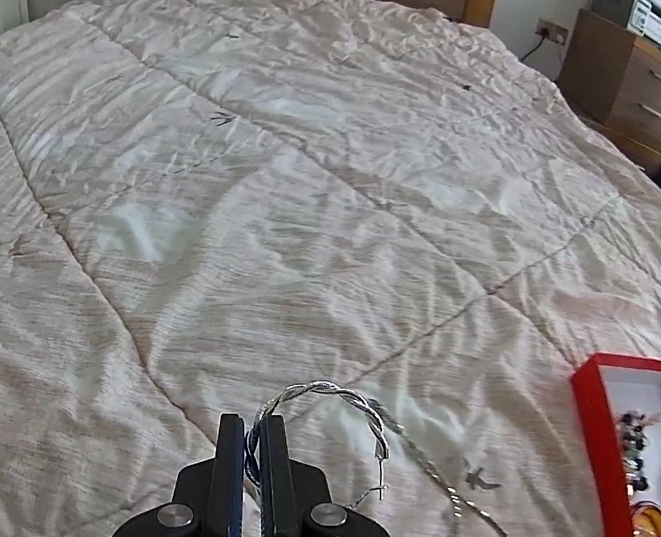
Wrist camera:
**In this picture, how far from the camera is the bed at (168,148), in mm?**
478

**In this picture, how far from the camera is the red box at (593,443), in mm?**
289

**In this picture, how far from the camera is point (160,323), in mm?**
301

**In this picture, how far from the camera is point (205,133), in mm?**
514

